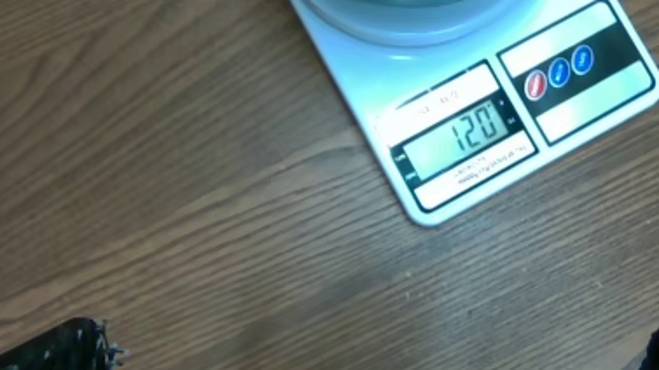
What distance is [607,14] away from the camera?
28.3 cm

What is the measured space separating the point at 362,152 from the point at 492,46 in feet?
0.291

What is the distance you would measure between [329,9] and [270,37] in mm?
55

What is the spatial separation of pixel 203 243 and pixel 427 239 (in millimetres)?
119

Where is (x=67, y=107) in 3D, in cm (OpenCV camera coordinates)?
(-14.7, -4.5, 33.4)

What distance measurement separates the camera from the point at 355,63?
295 millimetres

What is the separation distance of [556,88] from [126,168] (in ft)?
0.774

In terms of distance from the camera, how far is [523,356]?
0.282 metres

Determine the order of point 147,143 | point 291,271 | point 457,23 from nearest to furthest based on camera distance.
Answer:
1. point 457,23
2. point 291,271
3. point 147,143

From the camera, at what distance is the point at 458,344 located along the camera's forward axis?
0.941 feet

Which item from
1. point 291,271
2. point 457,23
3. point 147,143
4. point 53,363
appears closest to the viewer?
point 53,363

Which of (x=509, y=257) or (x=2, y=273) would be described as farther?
(x=2, y=273)

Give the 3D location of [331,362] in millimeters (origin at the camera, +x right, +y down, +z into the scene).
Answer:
(2, 89, 294)

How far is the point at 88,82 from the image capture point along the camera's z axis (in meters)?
0.335

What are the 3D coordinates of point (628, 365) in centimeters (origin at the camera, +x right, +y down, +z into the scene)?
(14.9, 9.1, 27.4)

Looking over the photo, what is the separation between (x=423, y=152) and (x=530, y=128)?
57 mm

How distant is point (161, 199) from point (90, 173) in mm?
44

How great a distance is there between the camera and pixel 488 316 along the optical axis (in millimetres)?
287

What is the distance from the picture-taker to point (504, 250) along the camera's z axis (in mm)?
291

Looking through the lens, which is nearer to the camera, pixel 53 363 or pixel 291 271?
pixel 53 363

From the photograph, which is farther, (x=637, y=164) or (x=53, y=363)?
(x=637, y=164)

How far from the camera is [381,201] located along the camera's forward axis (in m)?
0.303

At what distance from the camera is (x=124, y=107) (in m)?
0.330
